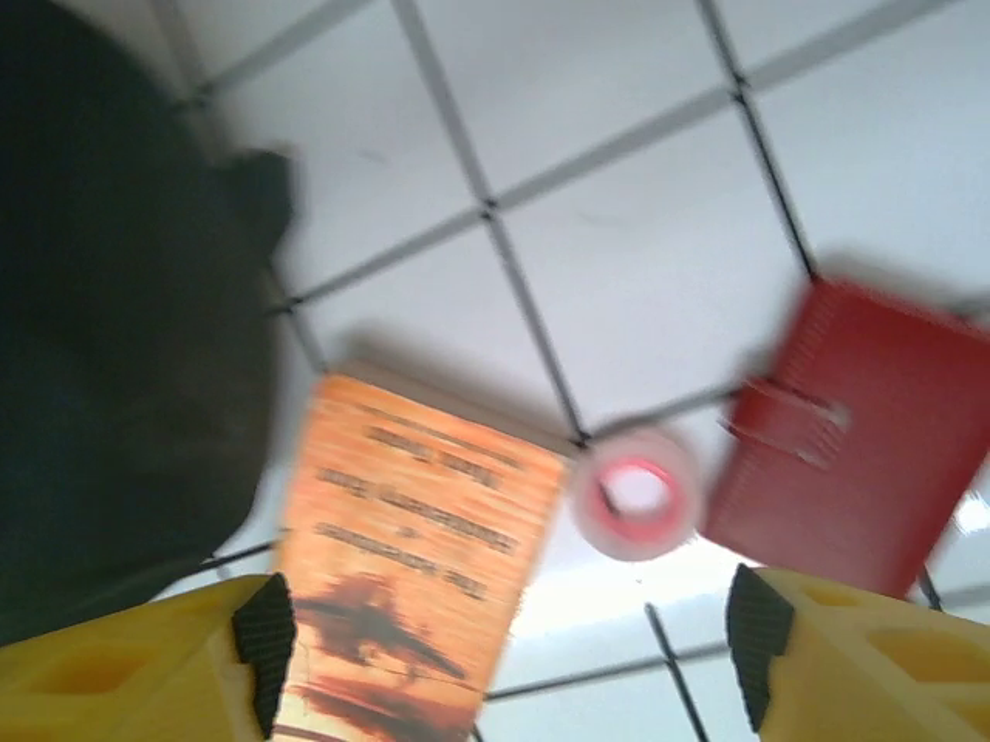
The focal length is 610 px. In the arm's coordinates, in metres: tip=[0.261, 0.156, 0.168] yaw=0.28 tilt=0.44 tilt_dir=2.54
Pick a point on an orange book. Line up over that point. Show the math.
Orange book: at (410, 563)
Spot straight below the gripper: (618, 412)
Gap right in the picture: about -0.084 m
Gap up in the picture: about -0.063 m
Picture right, in the arm's axes = (cos(yaw), sin(yaw)) = (cos(0.28), sin(0.28)) = (0.961, 0.276)
Picture up, in the arm's axes = (-sin(yaw), cos(yaw)) = (-0.276, 0.961)
Move = gap right * picture right + gap up * picture up = -0.084 * (0.961, 0.276) + (-0.063) * (-0.276, 0.961) = (-0.063, -0.084) m
New position = tip + move = (0.261, 0.156) + (-0.063, -0.084) = (0.198, 0.072) m
Distance to move = sqrt((-0.063)^2 + (-0.084)^2) = 0.105 m
Lined up before the move (within 0.02 m)? 0.105 >= 0.02, so no
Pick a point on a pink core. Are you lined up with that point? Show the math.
Pink core: at (634, 492)
Spot straight below the gripper: (618, 412)
Gap right in the picture: about 0.006 m
Gap up in the picture: about -0.032 m
Picture right, in the arm's axes = (cos(yaw), sin(yaw)) = (cos(0.28), sin(0.28)) = (0.961, 0.276)
Picture up, in the arm's axes = (-sin(yaw), cos(yaw)) = (-0.276, 0.961)
Move = gap right * picture right + gap up * picture up = 0.006 * (0.961, 0.276) + (-0.032) * (-0.276, 0.961) = (0.015, -0.029) m
New position = tip + move = (0.261, 0.156) + (0.015, -0.029) = (0.276, 0.127) m
Distance to move = sqrt(0.015^2 + (-0.029)^2) = 0.033 m
Lined up (within 0.02 m)? 0.033 >= 0.02, so no
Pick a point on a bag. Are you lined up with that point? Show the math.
Bag: at (109, 340)
Spot straight below the gripper: (618, 412)
Gap right in the picture: about -0.150 m
Gap up in the picture: about 0.036 m
Picture right, in the arm's axes = (cos(yaw), sin(yaw)) = (cos(0.28), sin(0.28)) = (0.961, 0.276)
Picture up, in the arm's axes = (-sin(yaw), cos(yaw)) = (-0.276, 0.961)
Move = gap right * picture right + gap up * picture up = -0.150 * (0.961, 0.276) + 0.036 * (-0.276, 0.961) = (-0.154, -0.007) m
New position = tip + move = (0.261, 0.156) + (-0.154, -0.007) = (0.107, 0.149) m
Distance to move = sqrt((-0.154)^2 + (-0.007)^2) = 0.154 m
Lined up (within 0.02 m)? 0.154 >= 0.02, so no
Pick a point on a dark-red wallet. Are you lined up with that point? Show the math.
Dark-red wallet: at (857, 433)
Spot straight below the gripper: (618, 412)
Gap right in the picture: about 0.081 m
Gap up in the picture: about -0.003 m
Picture right, in the arm's axes = (cos(yaw), sin(yaw)) = (cos(0.28), sin(0.28)) = (0.961, 0.276)
Picture up, in the arm's axes = (-sin(yaw), cos(yaw)) = (-0.276, 0.961)
Move = gap right * picture right + gap up * picture up = 0.081 * (0.961, 0.276) + (-0.003) * (-0.276, 0.961) = (0.079, 0.019) m
New position = tip + move = (0.261, 0.156) + (0.079, 0.019) = (0.340, 0.175) m
Distance to move = sqrt(0.079^2 + 0.019^2) = 0.081 m
Lined up (within 0.02 m)? 0.081 >= 0.02, so no
